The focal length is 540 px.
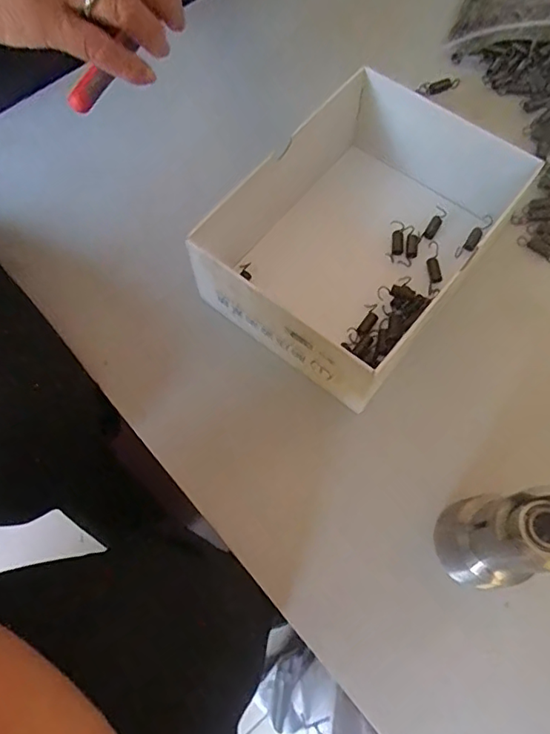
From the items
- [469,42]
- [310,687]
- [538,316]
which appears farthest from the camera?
[310,687]

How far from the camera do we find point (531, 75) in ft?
1.37

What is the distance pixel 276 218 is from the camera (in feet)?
1.27

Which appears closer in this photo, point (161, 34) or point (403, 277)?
point (161, 34)

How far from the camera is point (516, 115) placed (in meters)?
0.41

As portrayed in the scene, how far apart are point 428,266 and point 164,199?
0.22 meters

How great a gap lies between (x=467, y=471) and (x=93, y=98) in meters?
0.31

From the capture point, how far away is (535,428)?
0.32 meters

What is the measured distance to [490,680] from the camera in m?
0.29

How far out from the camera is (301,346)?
31.9 centimetres

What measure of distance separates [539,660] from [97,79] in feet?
1.31

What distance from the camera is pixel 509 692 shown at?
0.931 ft

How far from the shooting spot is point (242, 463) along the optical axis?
34.1cm

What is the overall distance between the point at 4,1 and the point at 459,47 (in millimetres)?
338

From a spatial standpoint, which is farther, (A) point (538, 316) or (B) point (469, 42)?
(B) point (469, 42)

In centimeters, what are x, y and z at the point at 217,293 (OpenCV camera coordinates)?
(-3.5, -4.5, 33.2)

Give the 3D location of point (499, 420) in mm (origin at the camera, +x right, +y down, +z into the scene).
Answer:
(138, 32, 330)

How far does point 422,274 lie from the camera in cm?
37.0

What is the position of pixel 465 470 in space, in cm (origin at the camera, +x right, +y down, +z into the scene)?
(11.6, 6.3, 32.7)

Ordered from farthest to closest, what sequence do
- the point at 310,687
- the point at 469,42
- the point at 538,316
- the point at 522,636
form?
1. the point at 310,687
2. the point at 469,42
3. the point at 538,316
4. the point at 522,636

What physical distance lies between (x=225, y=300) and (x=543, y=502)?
0.671 feet

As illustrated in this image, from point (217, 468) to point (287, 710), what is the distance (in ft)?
1.28

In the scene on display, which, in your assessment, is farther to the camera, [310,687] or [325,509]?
[310,687]
